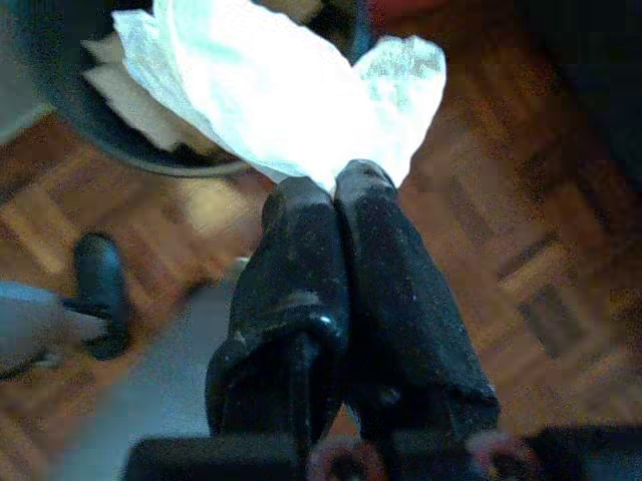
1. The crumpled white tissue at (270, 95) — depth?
0.083m
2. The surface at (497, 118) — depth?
0.646m
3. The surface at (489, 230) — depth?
0.661m
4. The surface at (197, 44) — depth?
0.079m
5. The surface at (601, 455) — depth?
0.048m
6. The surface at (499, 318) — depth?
0.681m
